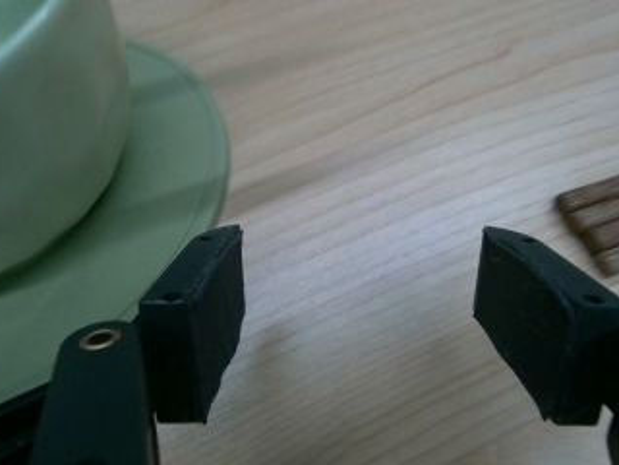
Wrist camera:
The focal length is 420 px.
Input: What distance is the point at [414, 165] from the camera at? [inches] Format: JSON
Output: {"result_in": 5.7}
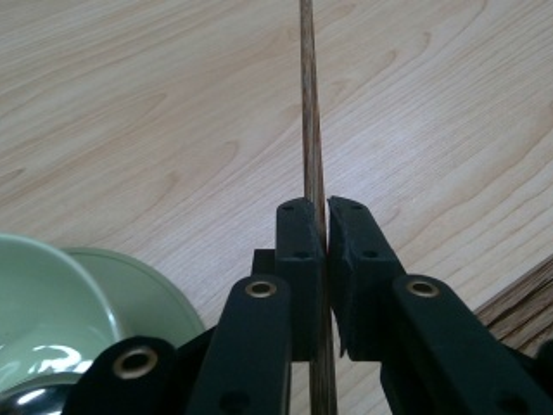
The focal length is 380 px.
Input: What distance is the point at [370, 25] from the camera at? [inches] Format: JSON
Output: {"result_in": 11.0}
